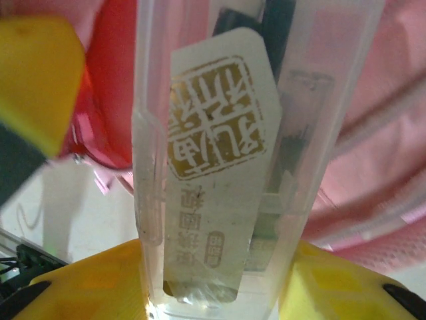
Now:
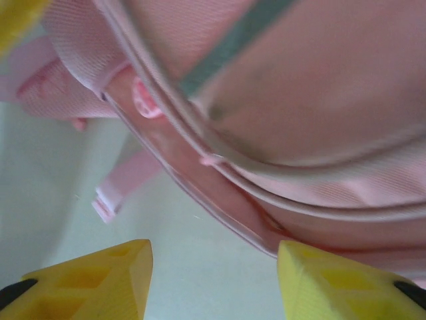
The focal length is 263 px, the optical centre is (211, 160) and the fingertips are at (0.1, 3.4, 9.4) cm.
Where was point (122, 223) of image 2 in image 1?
[113, 195]
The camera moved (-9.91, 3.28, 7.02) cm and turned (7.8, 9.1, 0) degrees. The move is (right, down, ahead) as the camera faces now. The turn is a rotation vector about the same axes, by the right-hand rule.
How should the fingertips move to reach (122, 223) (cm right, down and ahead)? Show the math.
In image 1: (113, 195)
Lens distortion: small
Without the rotation = (113, 195) rotated by (-7.8, -9.1, 0) degrees = (58, 237)
Disparity in x = 58 - 122 = -64 px
Pixels from centre = 58 - 211 = -153 px
Depth = (focal length * move right - pixels from centre * move ahead) / disparity = (263 * (-9.91) - (-153) * 7.02) / (-64) = (-2606.33 - (-1074.06)) / (-64) = -1532.27 / (-64) = 23.9 cm
Right of the camera = (x - centre x) * depth / focal length = (122 - 211) * 23.9 / 263 = -8.1 cm
Down from the camera = (y - centre y) * depth / focal length = (223 - 160) * 23.9 / 263 = 5.7 cm
Offset = (right, down, depth) - fingertips = (-8.1, 5.7, 23.9) - (0.1, 3.4, 9.4) = (-8.2, 2.3, 14.5) cm
Would closing now pinch that exact spot? no
